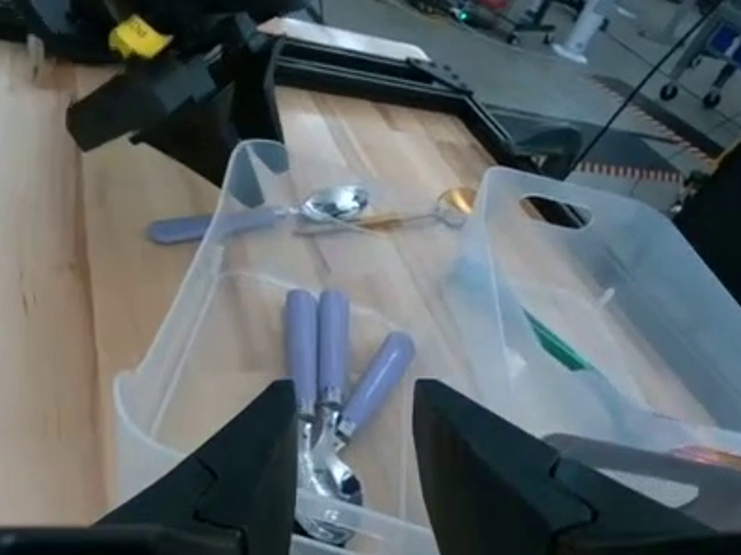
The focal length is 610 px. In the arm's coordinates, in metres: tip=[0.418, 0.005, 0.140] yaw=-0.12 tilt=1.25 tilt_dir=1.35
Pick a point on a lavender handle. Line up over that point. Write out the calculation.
Lavender handle: pixel (334, 300)
Spot straight below the gripper: below the picture
Error right in the picture ≈ 0.045 m
Error up in the picture ≈ 0.192 m
Picture right, in the arm's axes = (cos(yaw), sin(yaw)) = (cos(-0.12), sin(-0.12)) = (0.993, -0.120)
Picture up, in the arm's axes = (-sin(yaw), cos(yaw)) = (0.120, 0.993)
Move = error right × picture right + error up × picture up = 0.045 × (0.993, -0.120) + 0.192 × (0.120, 0.993) = (0.068, 0.185) m
New position = tip + move = (0.418, 0.005) + (0.068, 0.185) = (0.486, 0.190) m
Distance to move = √(0.068² + 0.185²) = 0.197 m
Lined up before the move (within 0.02 m)? 0.197 ≥ 0.02, so no
